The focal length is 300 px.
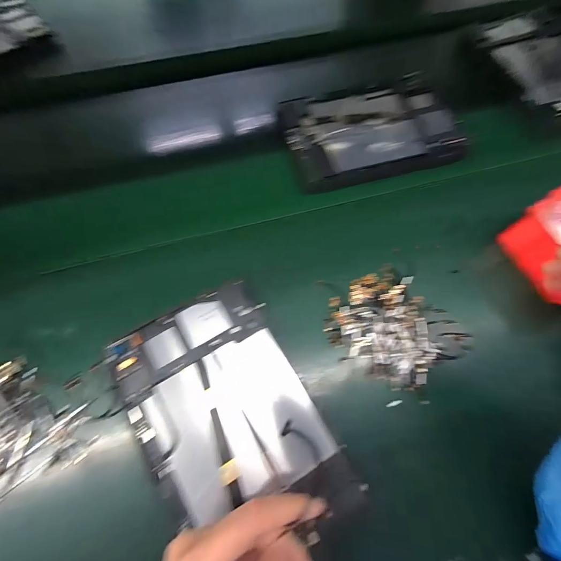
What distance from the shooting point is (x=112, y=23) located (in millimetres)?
783

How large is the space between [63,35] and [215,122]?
0.49 metres

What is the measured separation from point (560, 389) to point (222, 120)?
1.21 m

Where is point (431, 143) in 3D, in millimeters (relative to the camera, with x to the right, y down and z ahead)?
(209, -189, 421)

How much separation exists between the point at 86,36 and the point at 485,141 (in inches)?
37.01

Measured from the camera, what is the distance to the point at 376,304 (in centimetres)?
35.3

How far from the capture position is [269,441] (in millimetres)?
281

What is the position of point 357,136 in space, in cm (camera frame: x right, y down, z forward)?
(10.6, -19.8, 41.9)

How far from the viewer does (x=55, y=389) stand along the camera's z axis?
0.32 m

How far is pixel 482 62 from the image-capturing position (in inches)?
19.01

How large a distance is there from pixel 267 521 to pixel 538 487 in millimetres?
253

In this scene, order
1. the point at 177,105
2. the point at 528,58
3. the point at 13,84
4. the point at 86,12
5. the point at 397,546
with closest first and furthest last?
the point at 397,546, the point at 528,58, the point at 13,84, the point at 86,12, the point at 177,105

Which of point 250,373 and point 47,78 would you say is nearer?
point 250,373

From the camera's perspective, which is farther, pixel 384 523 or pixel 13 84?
pixel 13 84

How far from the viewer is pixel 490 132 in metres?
0.51

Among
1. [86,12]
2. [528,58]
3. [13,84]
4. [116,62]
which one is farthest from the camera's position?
[116,62]

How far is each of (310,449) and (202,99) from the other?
115.1 centimetres

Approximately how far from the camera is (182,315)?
1.056ft

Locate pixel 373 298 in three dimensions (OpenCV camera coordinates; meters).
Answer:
(0.109, 0.022, 0.356)

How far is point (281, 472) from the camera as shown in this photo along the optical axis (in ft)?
0.88

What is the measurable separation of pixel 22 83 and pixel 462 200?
96.4 cm

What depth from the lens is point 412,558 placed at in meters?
0.28

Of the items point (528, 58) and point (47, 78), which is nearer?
point (528, 58)
